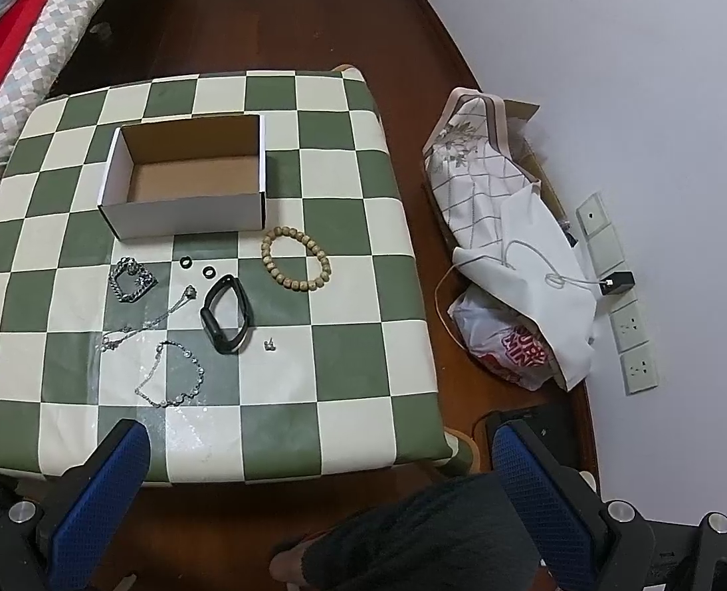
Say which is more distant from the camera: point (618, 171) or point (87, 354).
point (618, 171)

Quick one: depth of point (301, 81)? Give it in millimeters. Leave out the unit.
567

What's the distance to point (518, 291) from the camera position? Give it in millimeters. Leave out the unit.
746

